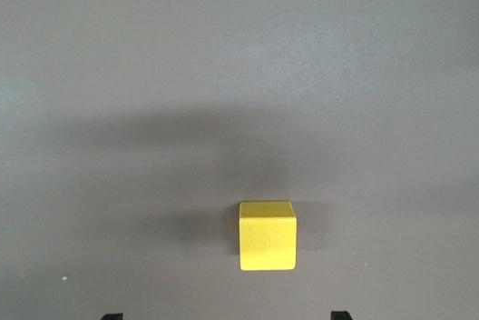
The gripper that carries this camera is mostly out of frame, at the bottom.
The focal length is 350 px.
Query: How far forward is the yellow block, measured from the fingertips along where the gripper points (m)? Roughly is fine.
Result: ~0.15 meters.
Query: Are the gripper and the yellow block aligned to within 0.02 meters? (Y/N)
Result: N.
